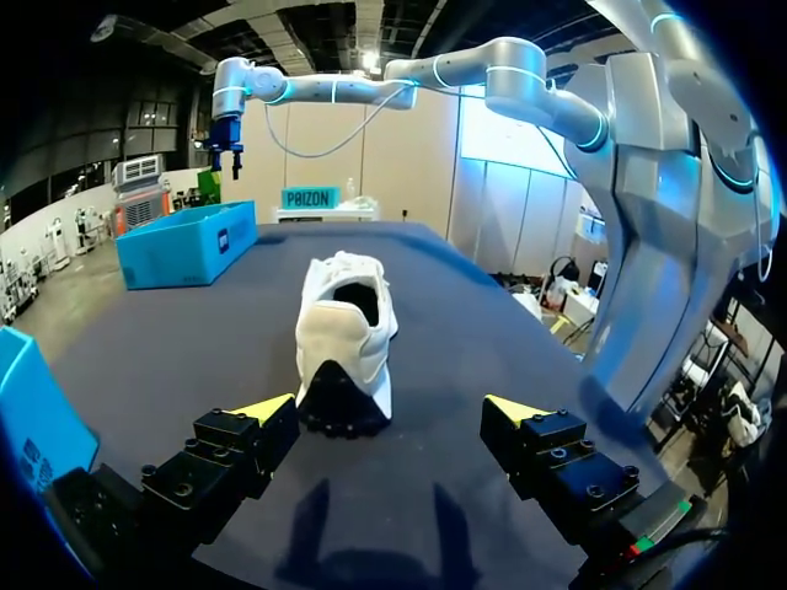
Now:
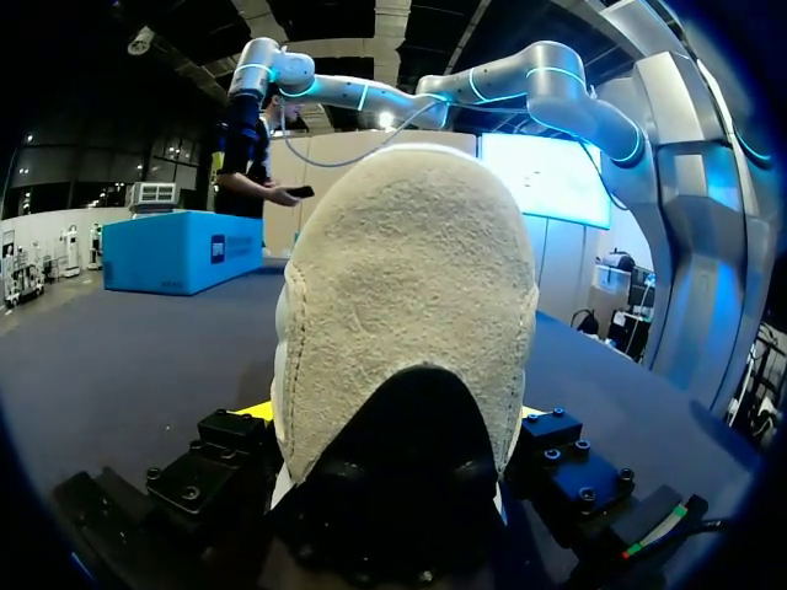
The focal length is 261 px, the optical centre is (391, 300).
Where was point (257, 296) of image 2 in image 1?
[265, 276]
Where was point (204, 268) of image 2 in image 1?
[216, 259]
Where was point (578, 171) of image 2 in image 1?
hidden
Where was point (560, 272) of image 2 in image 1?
[540, 221]
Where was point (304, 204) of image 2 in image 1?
[288, 158]
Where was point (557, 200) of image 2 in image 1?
[538, 154]
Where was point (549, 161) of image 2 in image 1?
hidden
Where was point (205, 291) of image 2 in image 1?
[219, 277]
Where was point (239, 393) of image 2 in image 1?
[273, 358]
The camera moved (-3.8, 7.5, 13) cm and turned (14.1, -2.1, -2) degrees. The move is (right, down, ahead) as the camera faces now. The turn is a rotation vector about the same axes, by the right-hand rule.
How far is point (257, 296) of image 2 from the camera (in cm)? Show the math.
Match in image 1: (265, 276)
Lens distortion: too large to triangulate
Estimated depth ≈ 38.5 cm
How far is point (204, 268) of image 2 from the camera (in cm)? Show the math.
Match in image 1: (216, 259)
Lens distortion: too large to triangulate
Estimated depth ≈ 38.0 cm
